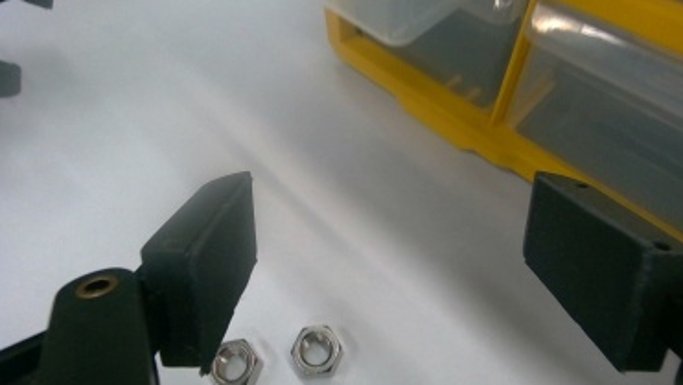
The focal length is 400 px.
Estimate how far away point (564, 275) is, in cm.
8.5
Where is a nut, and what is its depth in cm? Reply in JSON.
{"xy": [317, 350], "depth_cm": 19.1}
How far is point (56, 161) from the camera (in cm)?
26.8
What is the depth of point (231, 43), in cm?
32.8
